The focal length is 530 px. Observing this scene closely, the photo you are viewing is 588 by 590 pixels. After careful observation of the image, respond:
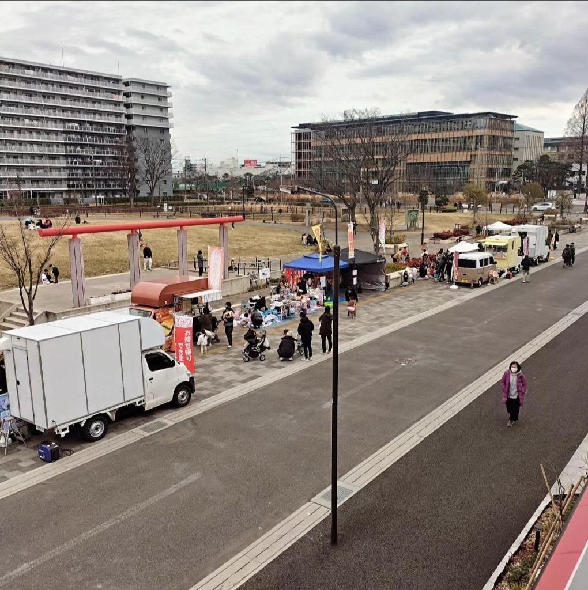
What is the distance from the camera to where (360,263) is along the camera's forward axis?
27453 mm

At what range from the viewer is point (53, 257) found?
3416cm

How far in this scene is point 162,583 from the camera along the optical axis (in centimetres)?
743

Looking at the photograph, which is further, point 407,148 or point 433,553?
point 407,148

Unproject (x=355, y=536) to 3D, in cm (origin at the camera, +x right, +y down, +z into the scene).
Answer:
(98, 385, 838)

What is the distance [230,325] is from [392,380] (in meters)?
6.30

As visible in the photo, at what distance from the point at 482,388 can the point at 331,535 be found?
8.16m

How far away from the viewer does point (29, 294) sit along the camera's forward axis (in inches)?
680

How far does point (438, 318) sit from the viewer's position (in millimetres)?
23125

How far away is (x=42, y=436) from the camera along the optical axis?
12.2 m

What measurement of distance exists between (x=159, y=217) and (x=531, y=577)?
61896 mm

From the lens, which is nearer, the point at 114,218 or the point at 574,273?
the point at 574,273

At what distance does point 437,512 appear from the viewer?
353 inches

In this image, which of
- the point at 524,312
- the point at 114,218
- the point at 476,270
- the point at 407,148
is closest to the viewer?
the point at 524,312

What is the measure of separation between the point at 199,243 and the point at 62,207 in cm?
3172

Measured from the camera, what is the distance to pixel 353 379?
15625 mm

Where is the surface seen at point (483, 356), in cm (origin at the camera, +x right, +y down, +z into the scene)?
(639, 207, 1772)

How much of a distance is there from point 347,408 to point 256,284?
15618 mm

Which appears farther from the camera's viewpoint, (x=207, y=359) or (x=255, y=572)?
(x=207, y=359)

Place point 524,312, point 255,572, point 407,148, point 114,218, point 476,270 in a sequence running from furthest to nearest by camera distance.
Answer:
point 114,218
point 407,148
point 476,270
point 524,312
point 255,572

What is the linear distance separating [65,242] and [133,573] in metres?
34.9

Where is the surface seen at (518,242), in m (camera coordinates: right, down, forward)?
(14.76, -3.47, 34.62)

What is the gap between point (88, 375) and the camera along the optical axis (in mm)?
11539
